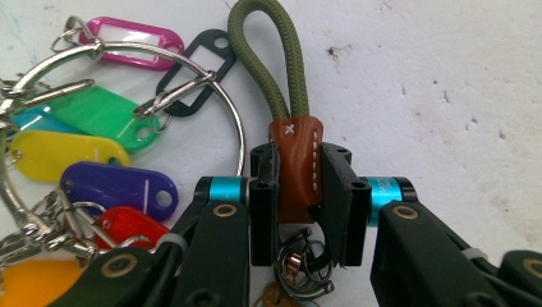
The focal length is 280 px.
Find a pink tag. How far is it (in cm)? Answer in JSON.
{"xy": [114, 30], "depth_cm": 13.1}
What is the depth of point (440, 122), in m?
0.129
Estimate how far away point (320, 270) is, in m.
0.110
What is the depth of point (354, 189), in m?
0.072
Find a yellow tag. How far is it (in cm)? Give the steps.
Location: (44, 150)
Endpoints: (11, 153), (126, 165)
Apparent span = sqrt((126 - 11)^2 + (165 - 153)^2) = 116 px
Physical span ≈ 4.8 cm
Distance from the camera = focal length * physical span / apparent span = 280 * 4.8 / 116 = 11.6 cm
